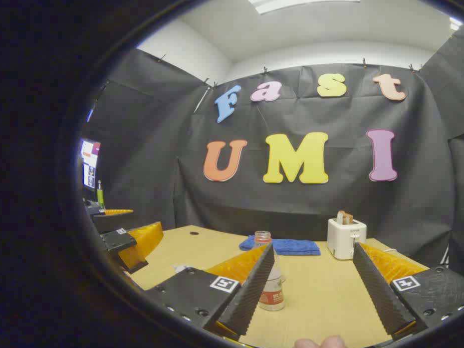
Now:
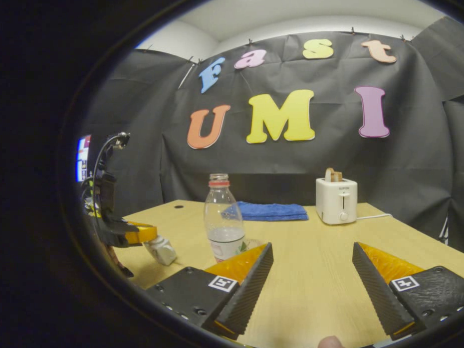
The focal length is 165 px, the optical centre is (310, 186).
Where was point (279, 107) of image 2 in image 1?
[295, 149]
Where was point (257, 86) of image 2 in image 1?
[273, 123]
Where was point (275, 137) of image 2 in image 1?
[291, 179]
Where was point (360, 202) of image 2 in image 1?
[368, 238]
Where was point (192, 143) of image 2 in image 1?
[209, 175]
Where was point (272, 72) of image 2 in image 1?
[287, 109]
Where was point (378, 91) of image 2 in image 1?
[388, 134]
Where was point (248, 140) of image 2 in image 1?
[265, 179]
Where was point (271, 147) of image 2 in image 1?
[287, 188]
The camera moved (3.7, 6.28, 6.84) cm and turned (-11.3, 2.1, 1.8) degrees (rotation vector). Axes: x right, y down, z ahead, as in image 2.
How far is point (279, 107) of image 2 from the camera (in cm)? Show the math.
Same point in image 1: (295, 149)
Lens distortion: too large to triangulate
Depth ~ 78.9 cm
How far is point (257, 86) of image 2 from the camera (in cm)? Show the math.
Same point in image 1: (273, 123)
Lens distortion: too large to triangulate
Depth ~ 79.6 cm
